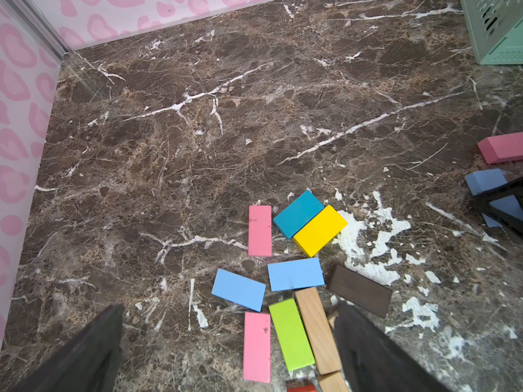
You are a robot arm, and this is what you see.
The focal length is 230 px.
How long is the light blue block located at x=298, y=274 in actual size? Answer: ~60 millimeters
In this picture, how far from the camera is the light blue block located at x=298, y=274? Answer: ~264 millimeters
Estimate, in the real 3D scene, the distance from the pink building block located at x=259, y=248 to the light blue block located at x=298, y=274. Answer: ~51 millimeters
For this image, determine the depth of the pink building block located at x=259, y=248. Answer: ~282 millimeters
